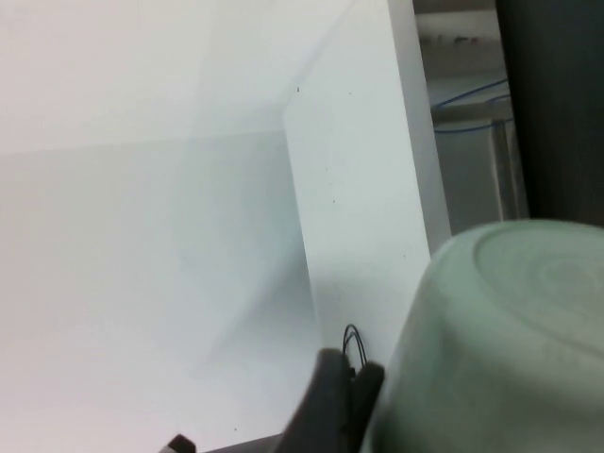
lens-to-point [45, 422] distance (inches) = 40.9
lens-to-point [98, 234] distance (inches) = 42.1
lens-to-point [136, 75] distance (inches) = 32.7
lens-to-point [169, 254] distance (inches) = 43.6
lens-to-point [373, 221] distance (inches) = 31.5
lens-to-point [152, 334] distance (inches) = 43.0
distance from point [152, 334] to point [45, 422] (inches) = 9.3
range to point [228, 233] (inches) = 45.1
